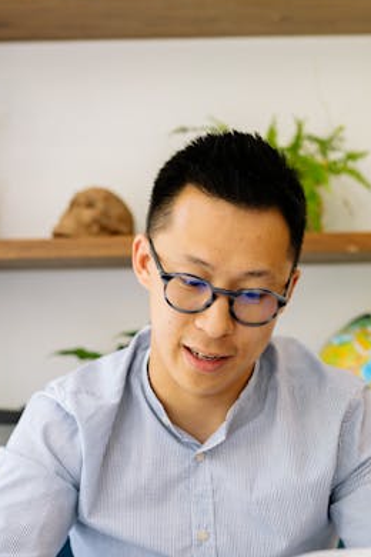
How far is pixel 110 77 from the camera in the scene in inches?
123

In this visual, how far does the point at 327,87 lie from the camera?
311 cm

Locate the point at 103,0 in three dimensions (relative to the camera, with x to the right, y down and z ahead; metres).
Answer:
(-0.20, -0.66, 2.81)

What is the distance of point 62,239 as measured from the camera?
2.77 metres

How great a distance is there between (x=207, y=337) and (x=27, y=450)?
301 mm

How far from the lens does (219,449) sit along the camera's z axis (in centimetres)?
157

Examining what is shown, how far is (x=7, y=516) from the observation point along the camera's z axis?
147cm

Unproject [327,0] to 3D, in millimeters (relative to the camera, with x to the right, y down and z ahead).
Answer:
(344, -672, 2848)

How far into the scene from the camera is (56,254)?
2745mm

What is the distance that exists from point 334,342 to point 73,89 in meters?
0.98

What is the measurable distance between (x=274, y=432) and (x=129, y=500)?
0.72 ft

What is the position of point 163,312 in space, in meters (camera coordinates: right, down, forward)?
(-0.03, 0.04, 1.48)

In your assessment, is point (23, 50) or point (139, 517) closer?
point (139, 517)

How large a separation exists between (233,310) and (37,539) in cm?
38

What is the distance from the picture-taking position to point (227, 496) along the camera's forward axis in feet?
5.14

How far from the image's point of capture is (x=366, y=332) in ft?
9.24

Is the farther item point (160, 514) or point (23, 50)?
point (23, 50)

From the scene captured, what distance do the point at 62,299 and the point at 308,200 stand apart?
29.4 inches

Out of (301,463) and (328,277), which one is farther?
(328,277)

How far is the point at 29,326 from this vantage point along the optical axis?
3.11 metres

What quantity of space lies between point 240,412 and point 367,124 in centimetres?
167
